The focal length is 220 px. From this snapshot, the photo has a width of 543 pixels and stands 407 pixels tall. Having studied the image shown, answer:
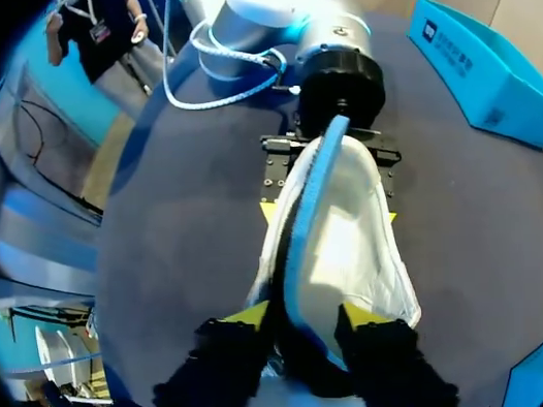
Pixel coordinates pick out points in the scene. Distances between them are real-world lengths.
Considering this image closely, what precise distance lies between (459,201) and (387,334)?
0.238 meters

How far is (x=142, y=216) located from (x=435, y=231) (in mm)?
383

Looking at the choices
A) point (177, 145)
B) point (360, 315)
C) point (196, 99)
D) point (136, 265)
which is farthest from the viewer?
point (196, 99)

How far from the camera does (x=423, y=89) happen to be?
28.2 cm

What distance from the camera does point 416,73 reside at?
30.2cm

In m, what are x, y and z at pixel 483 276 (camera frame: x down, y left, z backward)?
(0.084, -0.254, -0.157)

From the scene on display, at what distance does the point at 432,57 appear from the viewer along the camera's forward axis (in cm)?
30.1

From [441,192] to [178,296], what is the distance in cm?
34.6

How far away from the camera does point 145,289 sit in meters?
0.235

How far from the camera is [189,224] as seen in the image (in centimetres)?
25.6

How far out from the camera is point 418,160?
23.2cm

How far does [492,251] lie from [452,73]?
335 mm

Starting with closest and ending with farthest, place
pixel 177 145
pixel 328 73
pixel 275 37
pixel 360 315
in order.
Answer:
pixel 360 315
pixel 328 73
pixel 275 37
pixel 177 145

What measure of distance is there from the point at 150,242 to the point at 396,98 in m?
0.423

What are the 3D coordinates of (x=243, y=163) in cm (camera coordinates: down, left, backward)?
(-5.1, 3.7, -27.3)

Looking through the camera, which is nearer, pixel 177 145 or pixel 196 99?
pixel 177 145

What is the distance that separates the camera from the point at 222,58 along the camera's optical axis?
253 mm

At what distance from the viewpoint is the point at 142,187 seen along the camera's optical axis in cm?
29.8

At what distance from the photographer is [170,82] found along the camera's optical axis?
0.413 m

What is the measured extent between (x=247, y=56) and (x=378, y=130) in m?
0.201

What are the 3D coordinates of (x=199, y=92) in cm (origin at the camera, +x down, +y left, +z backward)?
(-21.2, 14.4, -36.3)

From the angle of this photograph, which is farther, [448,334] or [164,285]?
[164,285]

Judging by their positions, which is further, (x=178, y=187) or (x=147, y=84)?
(x=147, y=84)
